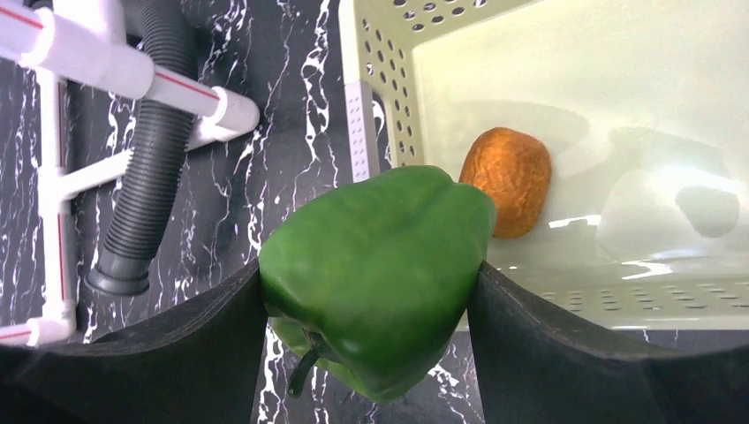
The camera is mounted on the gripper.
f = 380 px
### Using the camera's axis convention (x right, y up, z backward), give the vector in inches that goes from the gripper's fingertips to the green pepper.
[0.1, 0.3, 1.5]

